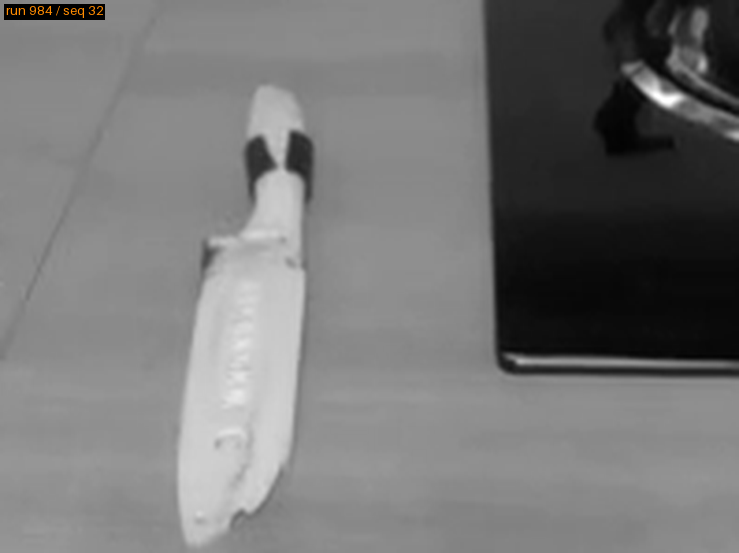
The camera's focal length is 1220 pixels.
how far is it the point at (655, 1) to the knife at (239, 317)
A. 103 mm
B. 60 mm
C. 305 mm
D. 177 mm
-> C.
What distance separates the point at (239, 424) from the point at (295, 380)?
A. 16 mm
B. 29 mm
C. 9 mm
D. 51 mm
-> B.
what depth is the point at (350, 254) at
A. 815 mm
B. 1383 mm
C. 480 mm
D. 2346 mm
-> C.
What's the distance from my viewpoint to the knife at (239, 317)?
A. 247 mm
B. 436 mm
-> B.
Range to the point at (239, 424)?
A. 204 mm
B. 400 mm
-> B.
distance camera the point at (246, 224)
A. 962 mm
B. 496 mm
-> B.
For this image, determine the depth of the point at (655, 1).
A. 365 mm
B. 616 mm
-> B.
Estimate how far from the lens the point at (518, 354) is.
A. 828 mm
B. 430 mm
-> B.
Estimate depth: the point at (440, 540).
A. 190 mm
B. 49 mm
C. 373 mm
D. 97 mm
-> C.
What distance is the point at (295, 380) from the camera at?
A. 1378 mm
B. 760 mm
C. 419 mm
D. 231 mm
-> C.
